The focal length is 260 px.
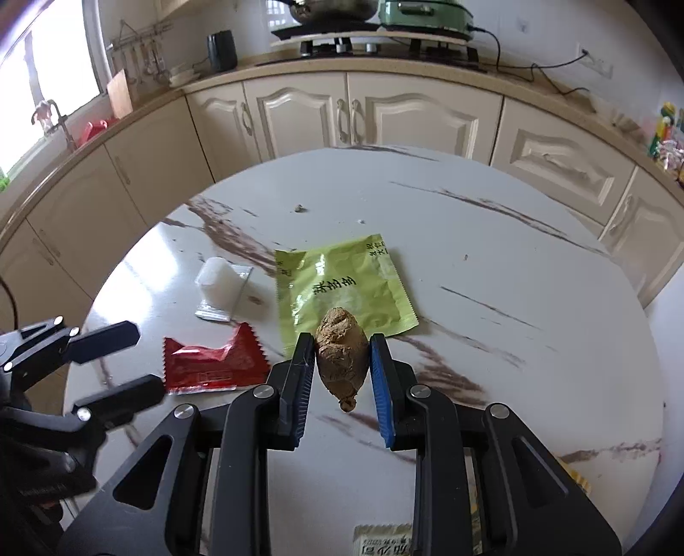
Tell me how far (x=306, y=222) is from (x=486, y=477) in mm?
214

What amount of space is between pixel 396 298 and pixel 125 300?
235mm

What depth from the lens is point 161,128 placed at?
80.9 cm

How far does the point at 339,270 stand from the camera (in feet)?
0.58

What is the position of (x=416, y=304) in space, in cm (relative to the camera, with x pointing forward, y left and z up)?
(16.5, -4.9, -1.9)

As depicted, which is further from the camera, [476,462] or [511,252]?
[511,252]

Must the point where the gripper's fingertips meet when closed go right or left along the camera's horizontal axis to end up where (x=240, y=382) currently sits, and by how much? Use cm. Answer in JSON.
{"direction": "left", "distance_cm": 5.7}

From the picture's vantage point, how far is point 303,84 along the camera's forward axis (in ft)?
2.06

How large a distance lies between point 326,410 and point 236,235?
0.542 ft

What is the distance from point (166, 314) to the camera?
174mm

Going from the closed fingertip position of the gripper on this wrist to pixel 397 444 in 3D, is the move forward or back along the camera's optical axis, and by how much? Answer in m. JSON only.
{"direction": "back", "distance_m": 0.064}

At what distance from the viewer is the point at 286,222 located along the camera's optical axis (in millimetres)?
228

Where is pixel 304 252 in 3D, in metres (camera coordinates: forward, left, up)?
(0.192, 0.026, 0.016)

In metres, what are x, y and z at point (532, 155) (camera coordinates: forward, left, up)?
(0.471, -0.468, 0.291)

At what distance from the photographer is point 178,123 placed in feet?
2.85

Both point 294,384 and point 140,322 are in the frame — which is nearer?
point 294,384

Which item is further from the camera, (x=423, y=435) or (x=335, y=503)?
(x=335, y=503)

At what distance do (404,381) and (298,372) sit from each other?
3.8 centimetres

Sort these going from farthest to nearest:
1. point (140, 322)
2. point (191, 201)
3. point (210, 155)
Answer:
1. point (210, 155)
2. point (191, 201)
3. point (140, 322)

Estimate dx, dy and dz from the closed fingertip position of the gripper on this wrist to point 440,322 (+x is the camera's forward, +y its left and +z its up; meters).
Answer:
(0.027, -0.061, 0.007)

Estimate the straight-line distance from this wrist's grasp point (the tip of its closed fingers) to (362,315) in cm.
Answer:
3.4

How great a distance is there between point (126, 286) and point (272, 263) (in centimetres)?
15.6

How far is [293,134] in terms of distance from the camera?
79.8 centimetres

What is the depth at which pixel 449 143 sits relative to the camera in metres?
0.58

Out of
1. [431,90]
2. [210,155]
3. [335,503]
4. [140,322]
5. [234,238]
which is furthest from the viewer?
[210,155]

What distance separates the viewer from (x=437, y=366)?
0.14m

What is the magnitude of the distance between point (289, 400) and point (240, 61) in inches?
63.69
